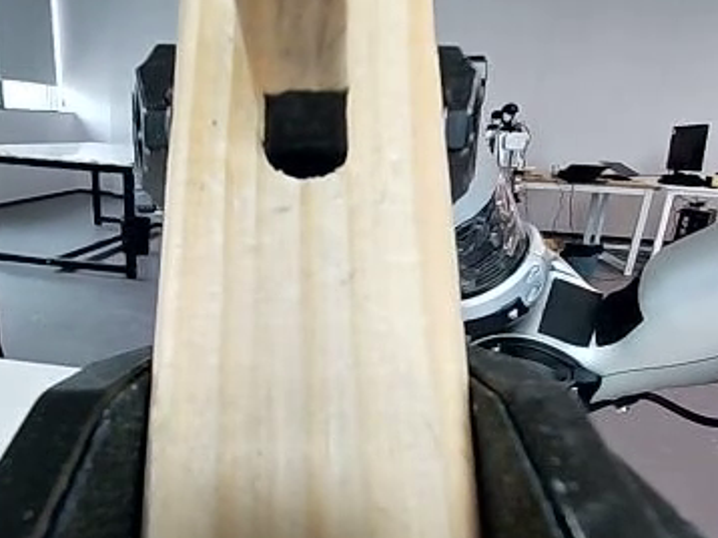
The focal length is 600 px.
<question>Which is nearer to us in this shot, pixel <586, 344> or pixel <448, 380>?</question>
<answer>pixel <448, 380></answer>
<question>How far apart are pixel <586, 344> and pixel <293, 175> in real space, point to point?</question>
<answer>0.286 metres</answer>
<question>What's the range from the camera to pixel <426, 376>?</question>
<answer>0.072 metres</answer>
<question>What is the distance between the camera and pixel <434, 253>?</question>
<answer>0.078 metres</answer>
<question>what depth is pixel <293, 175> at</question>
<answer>0.081 metres</answer>
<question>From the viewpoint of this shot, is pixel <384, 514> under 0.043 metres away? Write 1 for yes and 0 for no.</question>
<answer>0</answer>
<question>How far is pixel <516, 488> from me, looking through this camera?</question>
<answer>0.063 metres</answer>
